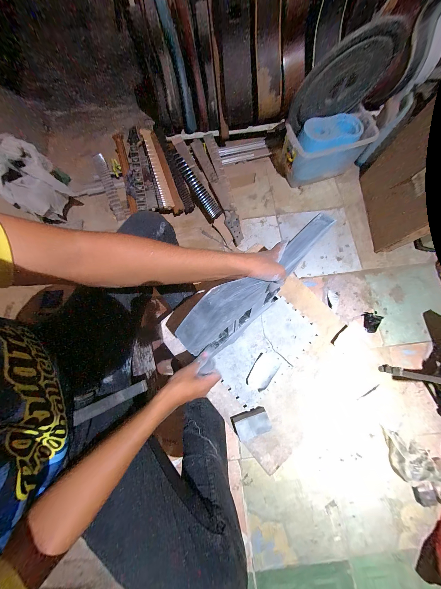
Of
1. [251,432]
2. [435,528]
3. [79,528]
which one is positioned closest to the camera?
[79,528]

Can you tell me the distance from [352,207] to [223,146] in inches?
34.04

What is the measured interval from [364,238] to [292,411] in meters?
1.018

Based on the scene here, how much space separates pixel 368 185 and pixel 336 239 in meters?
0.360

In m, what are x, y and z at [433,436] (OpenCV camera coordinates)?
(0.950, 0.633, 0.837)

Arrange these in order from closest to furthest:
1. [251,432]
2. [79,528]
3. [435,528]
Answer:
[79,528] < [251,432] < [435,528]

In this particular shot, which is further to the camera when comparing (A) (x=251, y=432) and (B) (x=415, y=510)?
(B) (x=415, y=510)

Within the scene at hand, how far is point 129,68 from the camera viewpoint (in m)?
0.944

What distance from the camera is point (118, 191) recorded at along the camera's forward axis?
1020mm

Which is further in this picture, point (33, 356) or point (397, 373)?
point (397, 373)

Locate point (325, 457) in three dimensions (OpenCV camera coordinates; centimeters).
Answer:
(46.6, 72.5, 83.4)

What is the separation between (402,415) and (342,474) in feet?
1.244

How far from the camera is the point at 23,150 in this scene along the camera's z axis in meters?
0.843

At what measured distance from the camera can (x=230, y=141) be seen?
3.848 feet

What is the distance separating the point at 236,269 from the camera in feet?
1.013

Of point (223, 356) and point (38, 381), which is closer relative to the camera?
point (38, 381)

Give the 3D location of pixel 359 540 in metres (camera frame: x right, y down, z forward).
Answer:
(0.564, 0.996, 0.760)

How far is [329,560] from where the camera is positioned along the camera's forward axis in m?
0.757

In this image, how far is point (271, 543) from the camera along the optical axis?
770 mm

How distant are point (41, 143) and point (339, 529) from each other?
2.466 m

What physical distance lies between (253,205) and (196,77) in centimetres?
65.2

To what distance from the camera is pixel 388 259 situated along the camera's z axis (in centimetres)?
100.5

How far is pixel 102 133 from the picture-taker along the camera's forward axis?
1.086 meters
